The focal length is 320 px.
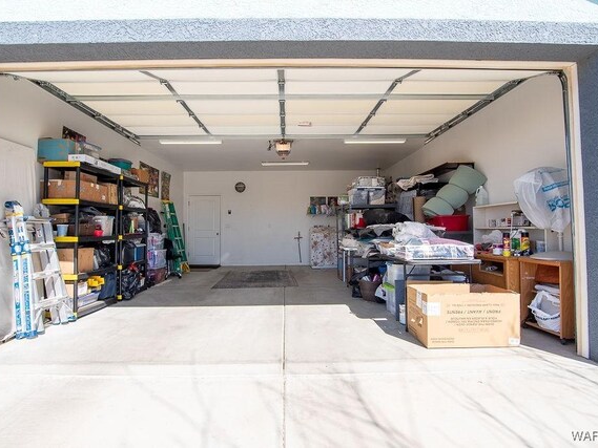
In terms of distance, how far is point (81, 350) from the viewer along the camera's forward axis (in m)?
2.82

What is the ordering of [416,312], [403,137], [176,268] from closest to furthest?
1. [416,312]
2. [403,137]
3. [176,268]

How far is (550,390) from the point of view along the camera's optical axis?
2110 mm

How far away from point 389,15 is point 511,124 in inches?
103

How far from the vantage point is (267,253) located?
9.82 metres

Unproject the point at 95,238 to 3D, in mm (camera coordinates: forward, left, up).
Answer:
(4170, 2662, -191)

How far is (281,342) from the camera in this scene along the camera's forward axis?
3.00 metres

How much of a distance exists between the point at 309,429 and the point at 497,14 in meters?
3.18

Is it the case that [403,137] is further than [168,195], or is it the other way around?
[168,195]

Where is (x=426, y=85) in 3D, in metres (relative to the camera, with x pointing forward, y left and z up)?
(3.60, -1.40, 1.53)

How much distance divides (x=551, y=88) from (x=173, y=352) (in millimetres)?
4583

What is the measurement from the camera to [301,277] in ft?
23.7

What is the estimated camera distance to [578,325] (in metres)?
2.67

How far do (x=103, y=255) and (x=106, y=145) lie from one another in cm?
194

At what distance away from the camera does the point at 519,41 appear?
2402 mm

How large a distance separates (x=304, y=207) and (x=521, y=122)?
6.45m

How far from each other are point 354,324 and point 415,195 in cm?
317

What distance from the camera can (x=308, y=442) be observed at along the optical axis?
1.63 metres

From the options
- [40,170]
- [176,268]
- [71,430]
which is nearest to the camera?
[71,430]

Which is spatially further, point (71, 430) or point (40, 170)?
point (40, 170)

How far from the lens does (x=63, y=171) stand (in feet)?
13.4

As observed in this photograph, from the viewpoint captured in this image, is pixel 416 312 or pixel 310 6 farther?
pixel 416 312

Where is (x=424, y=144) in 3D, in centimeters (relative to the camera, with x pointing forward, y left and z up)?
(663, -253, 162)
